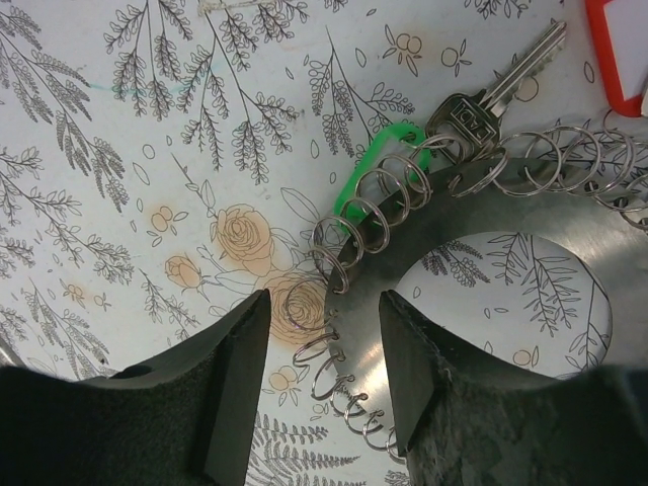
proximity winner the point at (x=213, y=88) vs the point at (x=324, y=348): The point at (x=213, y=88)
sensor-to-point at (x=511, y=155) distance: 14.1 cm
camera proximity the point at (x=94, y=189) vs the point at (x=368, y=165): The point at (x=368, y=165)
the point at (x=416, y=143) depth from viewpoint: 14.4 cm
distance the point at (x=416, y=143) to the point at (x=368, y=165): 1.9 cm
